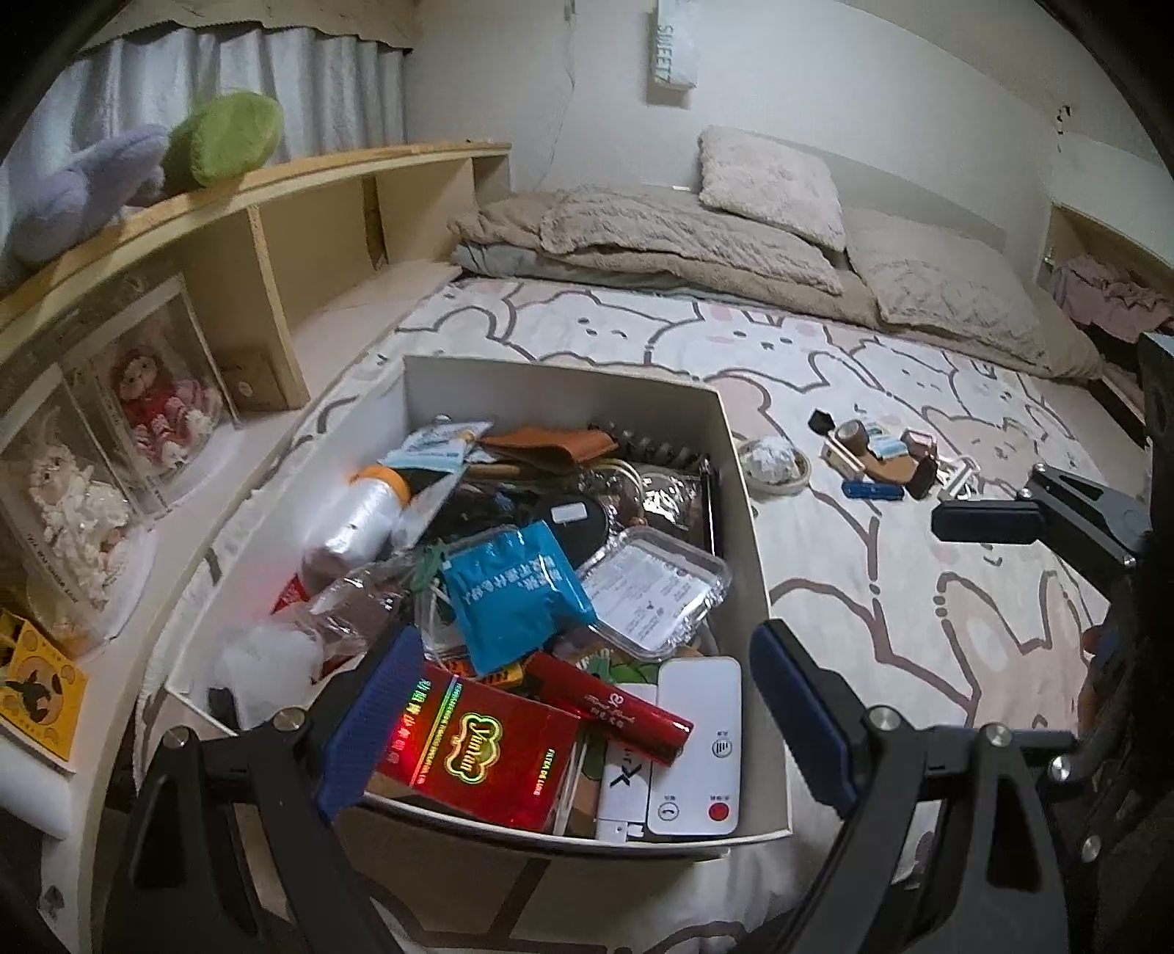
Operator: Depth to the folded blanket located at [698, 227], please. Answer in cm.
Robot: 80.9
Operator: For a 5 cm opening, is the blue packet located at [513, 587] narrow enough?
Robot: No
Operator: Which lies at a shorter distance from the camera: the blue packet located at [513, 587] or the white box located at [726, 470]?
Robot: blue packet
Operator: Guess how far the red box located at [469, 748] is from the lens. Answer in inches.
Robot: 6.2
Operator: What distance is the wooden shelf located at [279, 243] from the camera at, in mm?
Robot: 573
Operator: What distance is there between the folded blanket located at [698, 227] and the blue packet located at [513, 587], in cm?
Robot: 90.9
